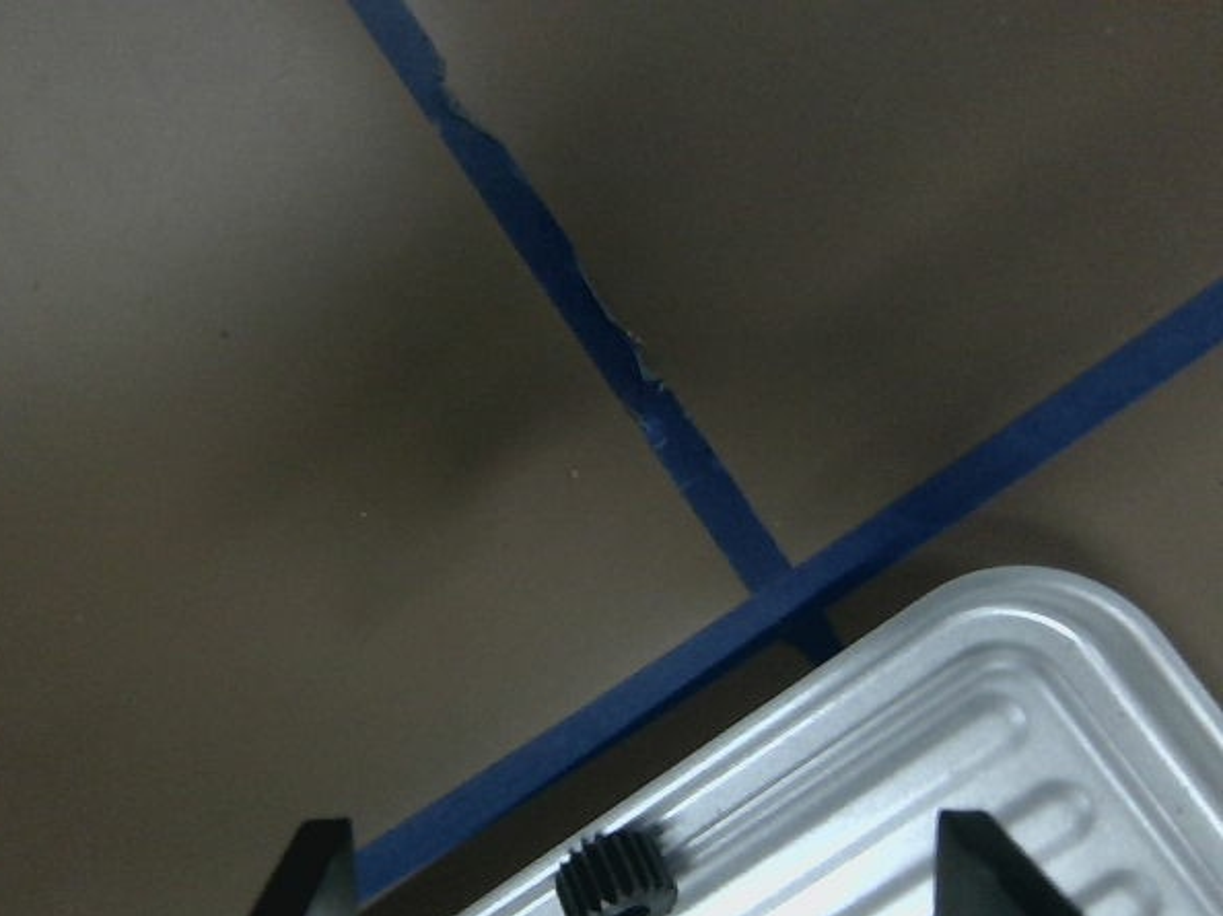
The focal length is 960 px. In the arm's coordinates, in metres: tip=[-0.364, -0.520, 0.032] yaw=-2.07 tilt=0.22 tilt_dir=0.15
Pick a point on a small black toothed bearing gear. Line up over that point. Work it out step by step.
Small black toothed bearing gear: at (616, 890)
Spot straight below the gripper: (650, 789)
Error right in the image ≈ -0.006 m
Error up in the image ≈ -0.016 m
Image right, in the arm's axes = (cos(yaw), sin(yaw)) = (cos(-2.07), sin(-2.07)) = (-0.479, -0.878)
Image up, in the arm's axes = (-sin(yaw), cos(yaw)) = (0.878, -0.479)
Move = error right × image right + error up × image up = -0.006 × (-0.479, -0.878) + (-0.016) × (0.878, -0.479) = (-0.011, 0.013) m
Target = tip + move = (-0.364, -0.520) + (-0.011, 0.013) = (-0.375, -0.507) m
Length of the move = √((-0.011)² + 0.013²) = 0.017 m
Lined up before the move (within 0.02 m)? 0.017 < 0.02, so yes
